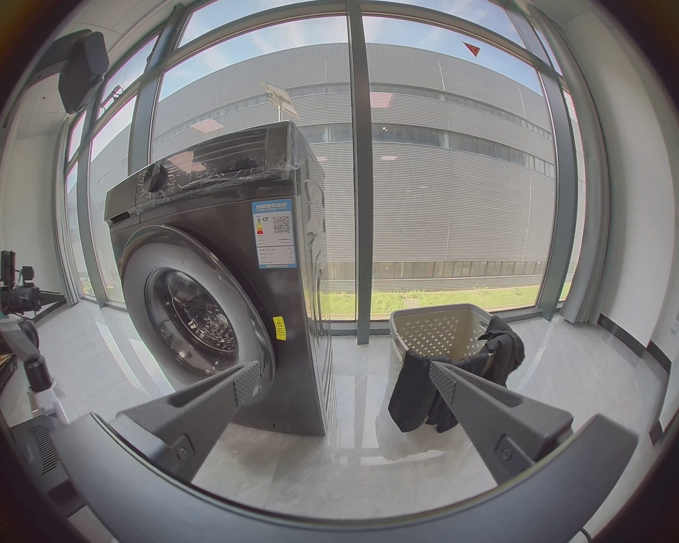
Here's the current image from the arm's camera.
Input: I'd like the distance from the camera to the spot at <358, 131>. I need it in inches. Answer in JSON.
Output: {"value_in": 25.4}
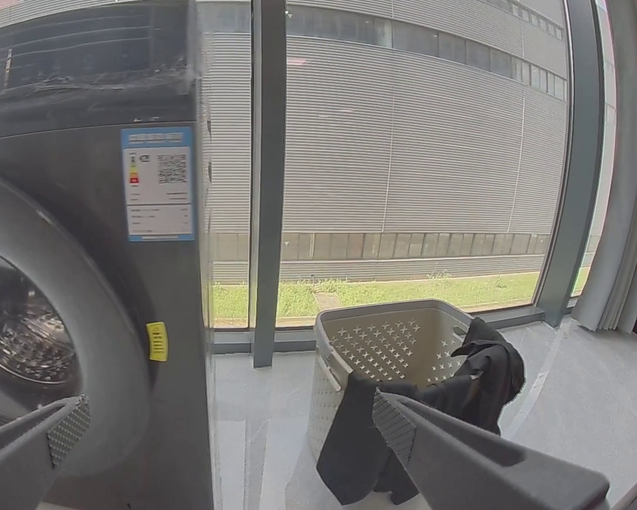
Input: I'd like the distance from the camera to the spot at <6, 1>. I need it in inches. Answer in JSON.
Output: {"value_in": 17.4}
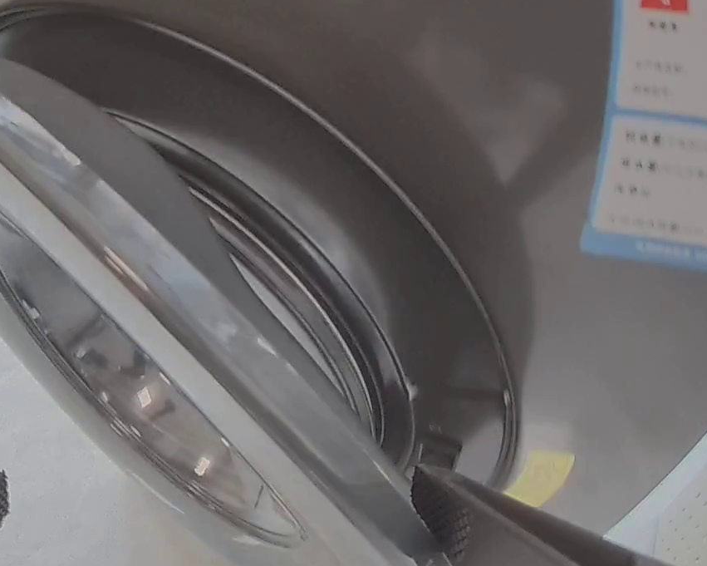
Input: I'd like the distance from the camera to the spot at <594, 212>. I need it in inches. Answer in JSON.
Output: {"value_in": 4.2}
